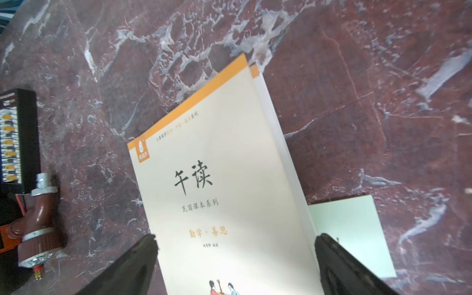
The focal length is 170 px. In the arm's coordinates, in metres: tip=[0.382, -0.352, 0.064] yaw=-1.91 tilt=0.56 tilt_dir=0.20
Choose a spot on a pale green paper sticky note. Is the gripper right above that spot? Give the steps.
Pale green paper sticky note: at (346, 218)
Spot straight below the gripper: (251, 213)
Offset right in the picture ≈ 0.069 m
Offset up in the picture ≈ 0.001 m
Picture right, in the arm's axes = (cos(yaw), sin(yaw)) = (cos(-1.91), sin(-1.91)) = (-0.333, -0.943)
Picture up, in the arm's axes = (-sin(yaw), cos(yaw)) = (0.943, -0.333)
Move = offset right × picture right + offset up × picture up = 0.069 × (-0.333, -0.943) + 0.001 × (0.943, -0.333) = (-0.022, -0.065) m
Target = tip + move = (0.382, -0.352) + (-0.022, -0.065) = (0.360, -0.417) m
Length of the move = √((-0.022)² + (-0.065)²) = 0.069 m
Lined up (within 0.02 m)? 0.069 ≥ 0.02, so no
